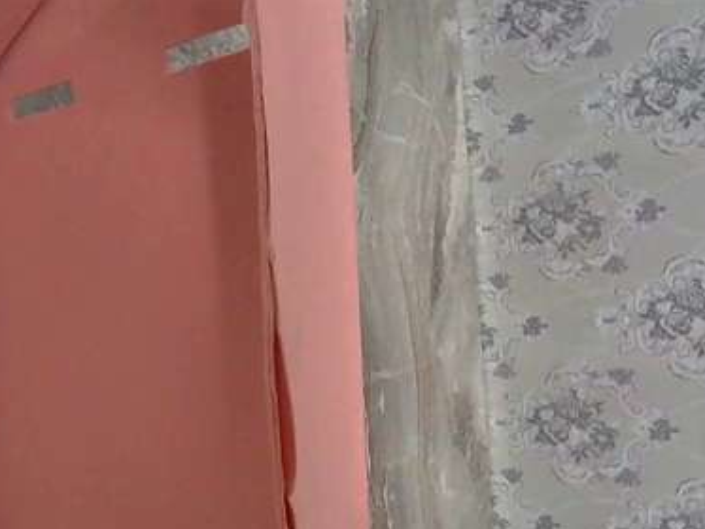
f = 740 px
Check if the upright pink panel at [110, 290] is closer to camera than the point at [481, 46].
Yes
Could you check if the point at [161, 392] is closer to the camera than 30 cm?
Yes
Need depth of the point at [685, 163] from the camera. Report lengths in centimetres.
Around 39.6 cm
